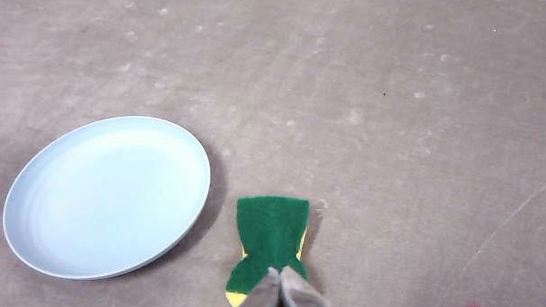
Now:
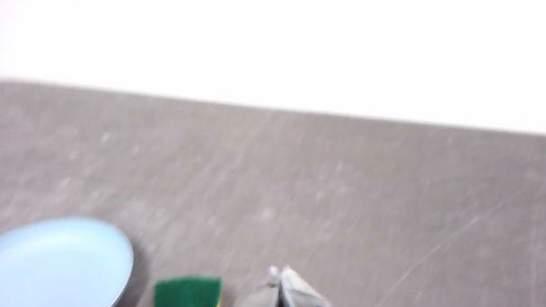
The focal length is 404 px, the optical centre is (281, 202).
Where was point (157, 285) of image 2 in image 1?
[239, 202]
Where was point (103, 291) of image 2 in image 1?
[180, 200]
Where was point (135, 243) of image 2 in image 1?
[208, 147]
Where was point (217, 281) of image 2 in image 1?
[305, 203]
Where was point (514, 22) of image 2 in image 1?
out of view
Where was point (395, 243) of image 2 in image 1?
[512, 163]
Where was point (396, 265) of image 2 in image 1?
[512, 191]
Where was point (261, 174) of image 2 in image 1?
[347, 65]
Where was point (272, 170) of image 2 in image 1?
[359, 60]
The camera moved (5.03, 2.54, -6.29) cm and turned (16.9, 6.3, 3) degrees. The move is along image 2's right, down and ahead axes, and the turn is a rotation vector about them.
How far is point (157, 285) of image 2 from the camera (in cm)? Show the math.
Same point in image 1: (239, 202)
Lens distortion: small
With the camera's turn undone = (239, 202) rotated by (-16.9, -6.3, -3) degrees = (193, 330)
Parallax in y = 330 - 285 = 45 px
Pixels from centre = 330 - 202 = 128 px
Depth = (focal length · move down - pixels from centre · move ahead) / parallax = (404 · 2.54 - 128 · (-6.29)) / 45 = (1026.16 - (-805.12)) / 45 = 1831.28 / 45 = 40.7 cm
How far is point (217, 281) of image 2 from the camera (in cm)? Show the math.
Same point in image 1: (305, 203)
Lens distortion: small
With the camera's turn undone = (305, 203) rotated by (-16.9, -6.3, -3) degrees = (264, 326)
Parallax in x = 264 - 217 = 47 px
Pixels from centre = 264 - 281 = -17 px
Depth = (focal length · move right - pixels from centre · move ahead) / parallax = (404 · 5.03 - (-17) · (-6.29)) / 47 = (2032.12 - 106.93) / 47 = 1925.19 / 47 = 41.0 cm
